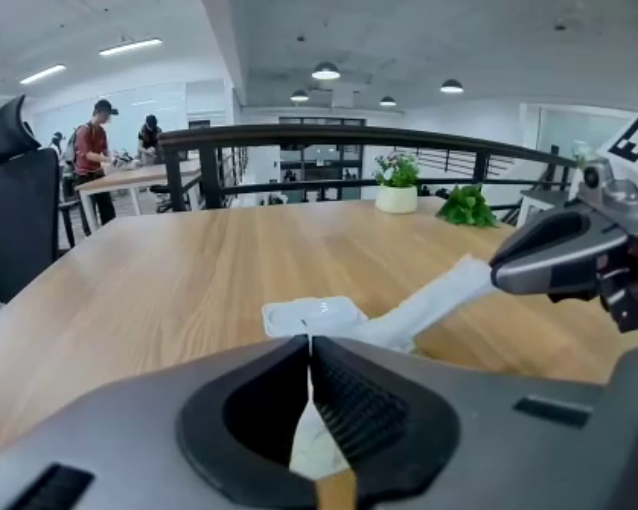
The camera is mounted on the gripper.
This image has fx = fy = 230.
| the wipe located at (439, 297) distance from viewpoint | 6.8 in. |
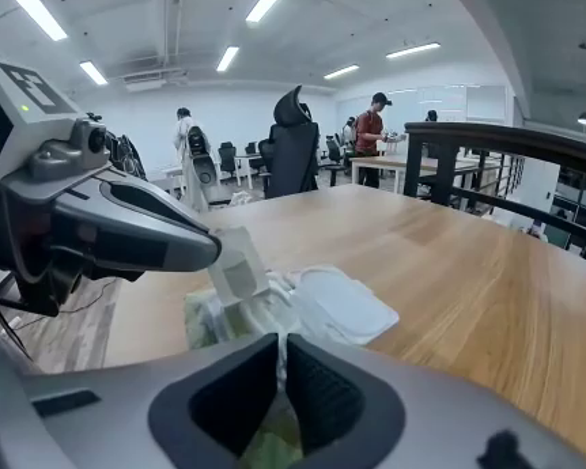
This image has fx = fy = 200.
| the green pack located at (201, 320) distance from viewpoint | 5.5 in. |
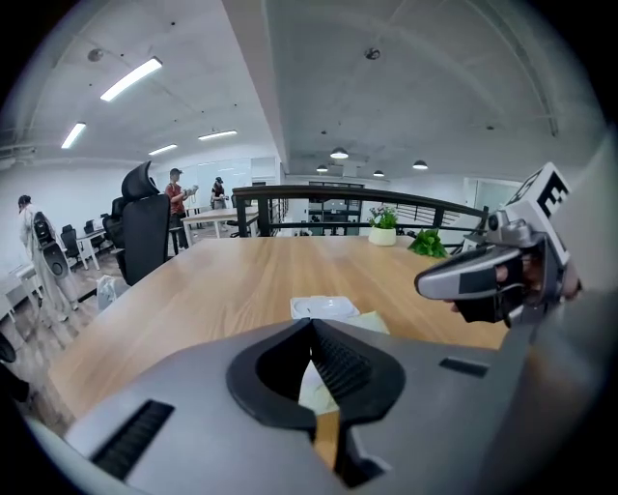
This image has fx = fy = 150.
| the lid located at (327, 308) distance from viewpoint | 7.5 in. |
